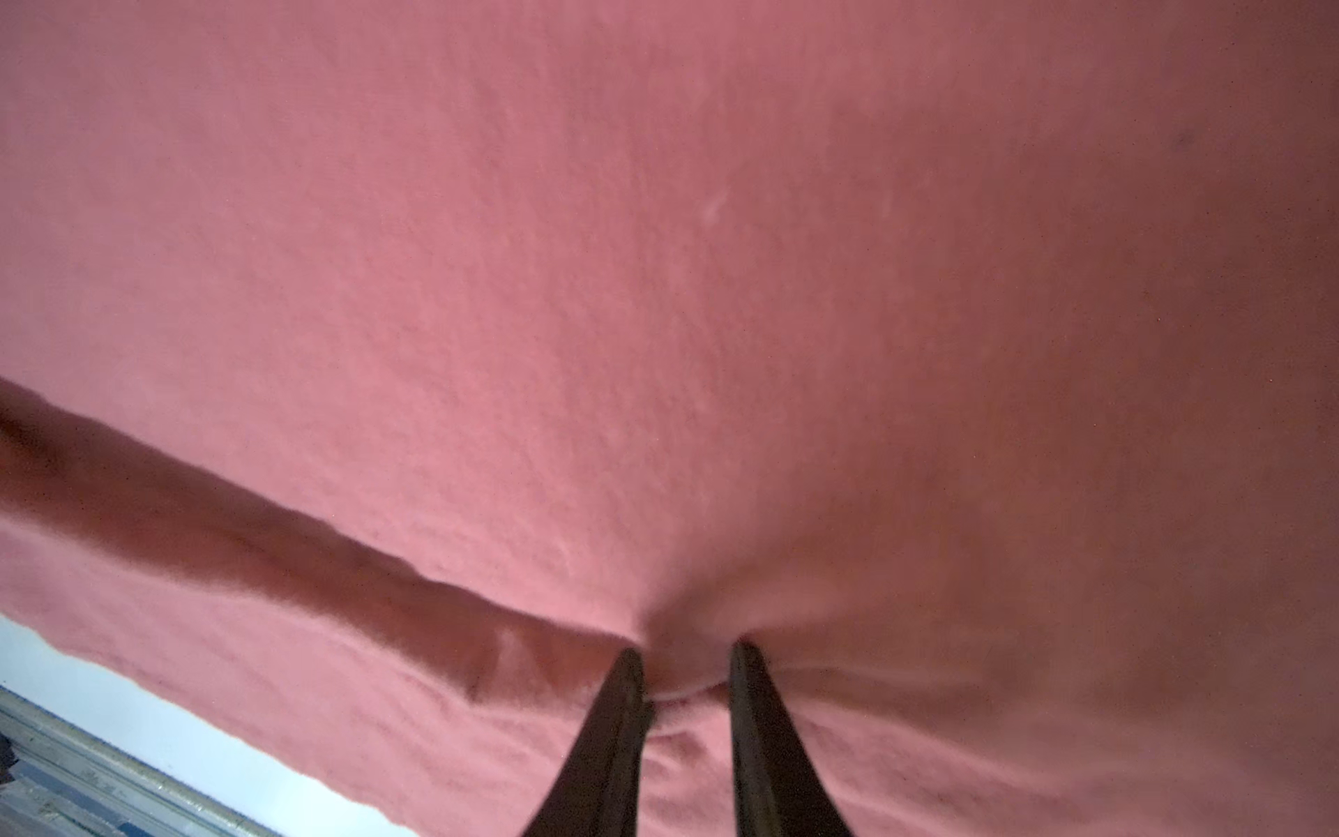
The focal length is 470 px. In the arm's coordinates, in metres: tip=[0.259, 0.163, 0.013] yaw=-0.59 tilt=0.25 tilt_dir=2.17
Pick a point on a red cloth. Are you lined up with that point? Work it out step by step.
Red cloth: pixel (811, 326)
Going straight down, the gripper lands at: (679, 672)
Error right in the picture ≈ 0.019 m
Error up in the picture ≈ 0.068 m
Picture right, in the arm's axes = (cos(yaw), sin(yaw)) = (cos(-0.59), sin(-0.59)) = (0.831, -0.556)
Picture up, in the arm's axes = (-sin(yaw), cos(yaw)) = (0.556, 0.831)
Move = error right × picture right + error up × picture up = 0.019 × (0.831, -0.556) + 0.068 × (0.556, 0.831) = (0.054, 0.046) m
Goal = tip + move = (0.259, 0.163) + (0.054, 0.046) = (0.313, 0.209) m
Distance to move = √(0.054² + 0.046²) = 0.071 m
Lined up (within 0.02 m)? 0.071 ≥ 0.02, so no
